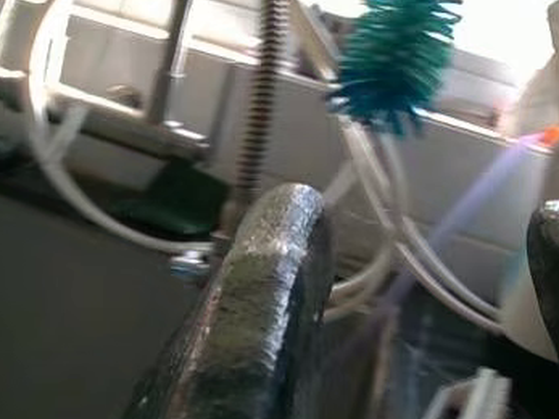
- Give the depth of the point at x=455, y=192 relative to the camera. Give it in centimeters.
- 45.8cm
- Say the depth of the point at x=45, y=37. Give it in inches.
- 18.8in
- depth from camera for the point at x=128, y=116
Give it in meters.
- 0.477m
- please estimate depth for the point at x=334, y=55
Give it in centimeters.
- 37.2cm
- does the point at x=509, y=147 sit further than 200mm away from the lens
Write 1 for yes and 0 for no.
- 1
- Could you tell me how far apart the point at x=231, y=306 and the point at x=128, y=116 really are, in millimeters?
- 432mm
